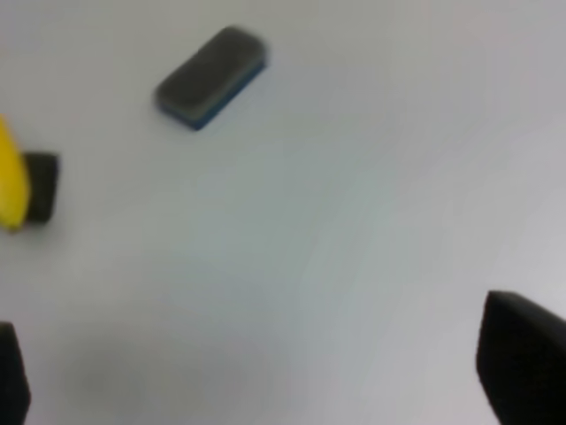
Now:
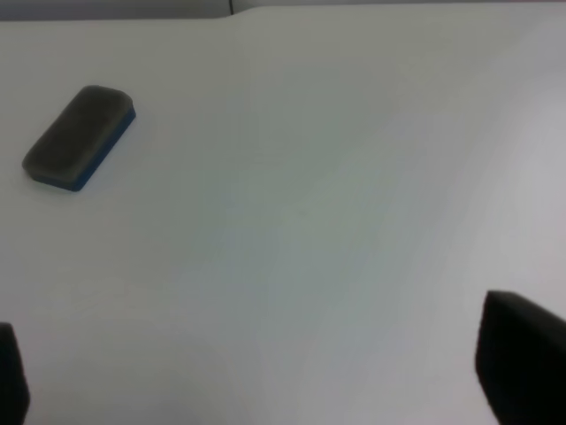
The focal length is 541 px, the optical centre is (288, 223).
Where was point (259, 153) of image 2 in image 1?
[382, 128]
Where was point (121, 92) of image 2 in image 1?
[260, 40]
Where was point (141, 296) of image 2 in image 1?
[239, 245]
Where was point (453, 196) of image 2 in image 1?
out of view
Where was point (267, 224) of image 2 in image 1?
[376, 203]
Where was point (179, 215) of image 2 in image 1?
[289, 175]
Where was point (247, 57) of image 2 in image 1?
[390, 25]
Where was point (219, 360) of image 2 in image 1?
[301, 327]
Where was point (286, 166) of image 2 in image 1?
[407, 147]
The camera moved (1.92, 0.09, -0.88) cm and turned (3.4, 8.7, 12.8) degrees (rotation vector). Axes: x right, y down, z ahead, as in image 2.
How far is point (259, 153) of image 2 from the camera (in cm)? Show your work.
In image 1: (382, 128)
Lens distortion: small
With the camera's turn undone = (382, 128) rotated by (-3.4, -8.7, -12.8) degrees = (280, 153)
Disparity in x = 280 - 259 = 21 px
Pixels from centre = 280 - 288 = -8 px
Depth = (focal length * move right - pixels from centre * move ahead) / disparity = (541 * 1.92 - (-8) * (-0.88)) / 21 = (1038.72 - 7.04) / 21 = 1031.68 / 21 = 49.1 cm
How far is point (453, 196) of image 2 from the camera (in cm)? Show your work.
In image 1: out of view, so can't triangulate
Depth by eye: about 45.4 cm
